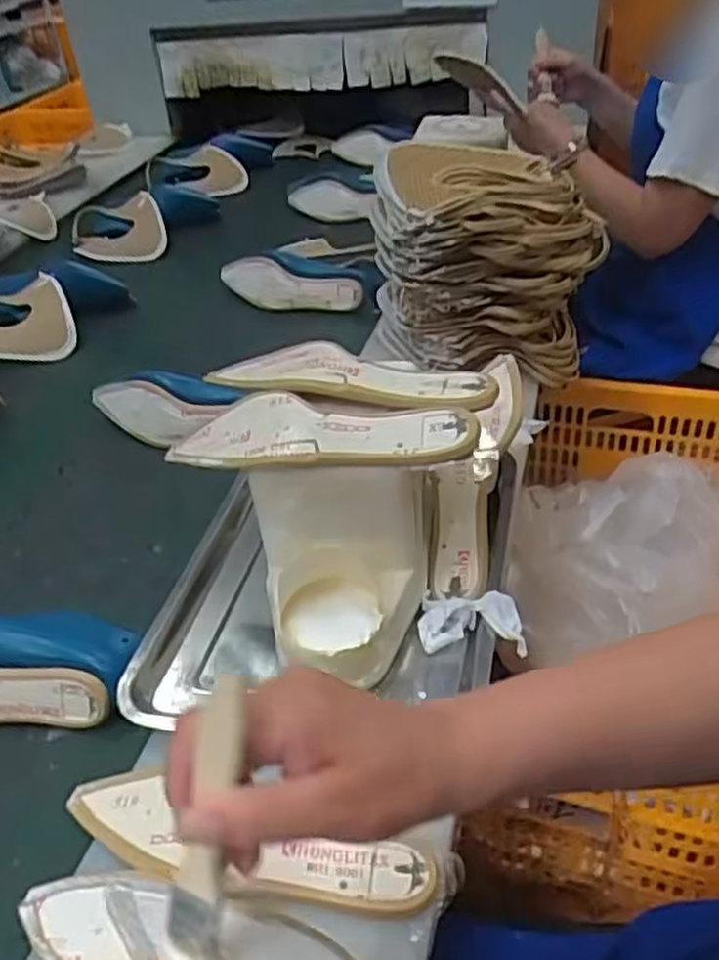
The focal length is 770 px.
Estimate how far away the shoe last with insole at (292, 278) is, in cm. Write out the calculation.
Edges: (221, 280), (363, 283)
Actual span: about 23.9 cm
Span in pixels = sqrt((363 - 221)^2 + (283 - 280)^2) = 142 px
Distance = focal length * actual span / span in pixels = 770 * 23.9 / 142 = 129.6 cm
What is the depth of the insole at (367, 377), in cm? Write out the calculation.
Edges: (215, 371), (494, 403)
Actual span: about 23.6 cm
Span in pixels = sqrt((494 - 215)^2 + (403 - 371)^2) = 281 px
Distance = focal length * actual span / span in pixels = 770 * 23.6 / 281 = 64.7 cm
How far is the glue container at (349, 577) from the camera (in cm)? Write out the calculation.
Edges: (362, 466), (362, 689)
Actual span: about 17.2 cm
Span in pixels = 689 - 466 = 223 px
Distance = focal length * actual span / span in pixels = 770 * 17.2 / 223 = 59.4 cm
